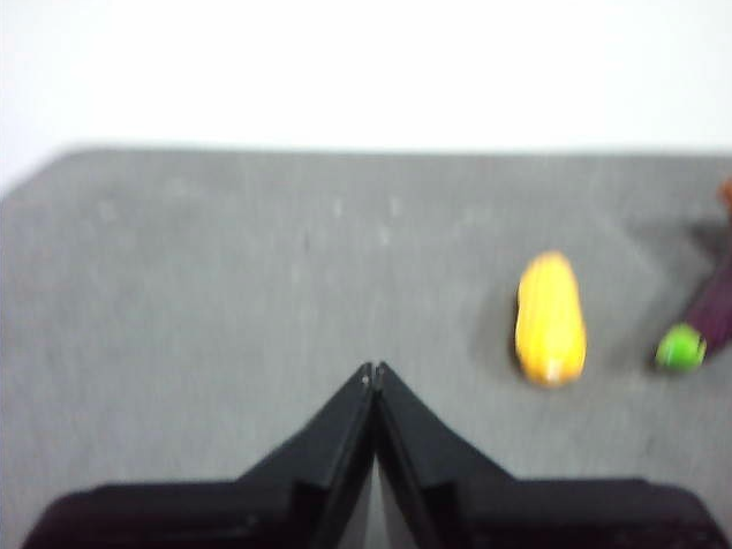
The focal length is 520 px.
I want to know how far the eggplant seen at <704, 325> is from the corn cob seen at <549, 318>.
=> Approximately 4.1 inches
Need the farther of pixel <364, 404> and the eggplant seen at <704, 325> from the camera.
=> The eggplant seen at <704, 325>
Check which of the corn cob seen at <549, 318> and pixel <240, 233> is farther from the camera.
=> Pixel <240, 233>
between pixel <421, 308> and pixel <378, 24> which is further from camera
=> Pixel <378, 24>
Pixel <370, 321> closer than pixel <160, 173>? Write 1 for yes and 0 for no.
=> 1
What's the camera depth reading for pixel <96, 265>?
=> Approximately 18.1 inches
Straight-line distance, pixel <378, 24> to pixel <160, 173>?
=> Approximately 12.7 inches
